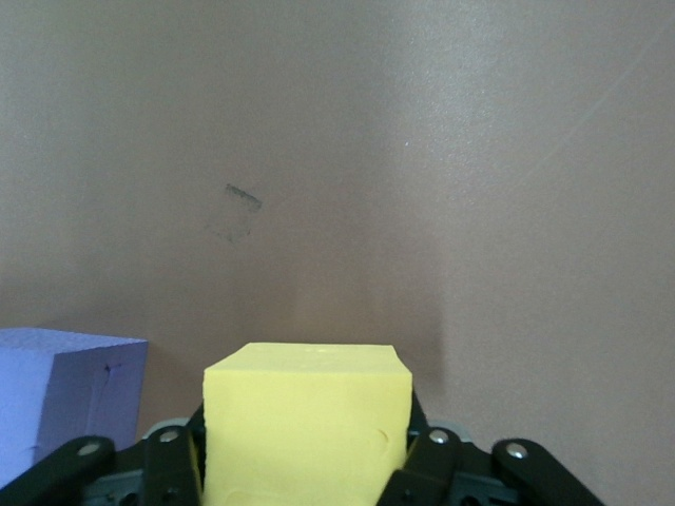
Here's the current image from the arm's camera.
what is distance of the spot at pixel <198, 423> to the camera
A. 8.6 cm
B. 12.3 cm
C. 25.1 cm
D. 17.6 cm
B
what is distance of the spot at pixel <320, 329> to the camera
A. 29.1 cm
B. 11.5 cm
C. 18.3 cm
C
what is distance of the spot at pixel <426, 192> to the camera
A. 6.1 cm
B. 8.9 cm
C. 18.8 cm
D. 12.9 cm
C
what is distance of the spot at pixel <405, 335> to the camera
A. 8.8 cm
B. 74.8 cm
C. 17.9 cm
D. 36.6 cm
C
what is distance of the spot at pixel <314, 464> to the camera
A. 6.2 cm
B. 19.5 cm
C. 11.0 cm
C
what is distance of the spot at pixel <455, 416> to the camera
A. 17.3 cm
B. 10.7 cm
A
